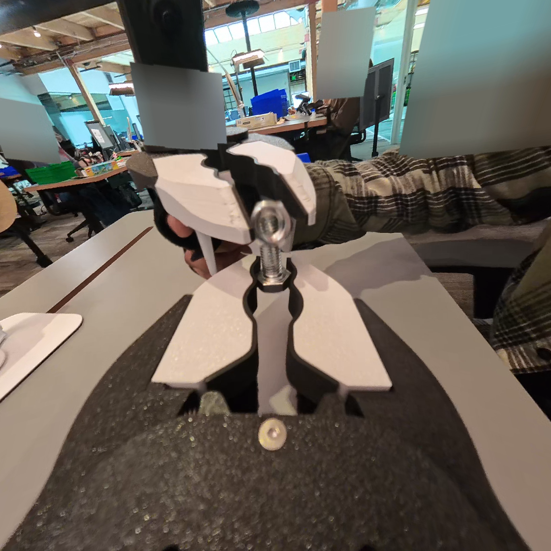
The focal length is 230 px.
> The spot at pixel <466, 166> — depth? In centimeters, please. Just the number.
25.5
> Tell me the distance from the camera to the spot at pixel <417, 201>. In centimeters, please. Just the number.
28.0
> Report the point-to-point distance between the spot at pixel <417, 201> and the spot at pixel <376, 347>. In centimeters, please. Just the number.
27.3
> Which one's further back, the spot at pixel <335, 320> or the spot at pixel <75, 219>?
spot at pixel <75, 219>
> Find the distance between the spot at pixel <376, 347> and the camera. In centimeters, please. Just the number.
7.4
> Along the viewing direction, how far away is the spot at pixel <287, 316>? In centimeters, please. Just the number.
29.3
> distance camera the spot at pixel <298, 109>
In centimeters, please. Just the number.
203.4
